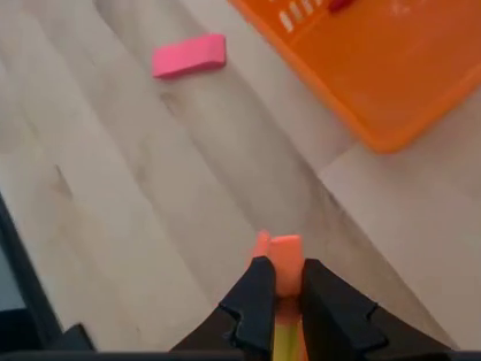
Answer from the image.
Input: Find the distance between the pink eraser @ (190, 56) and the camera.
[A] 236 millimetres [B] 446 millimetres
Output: [A]
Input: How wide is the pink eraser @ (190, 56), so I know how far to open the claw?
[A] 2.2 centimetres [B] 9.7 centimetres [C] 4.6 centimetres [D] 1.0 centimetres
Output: [A]
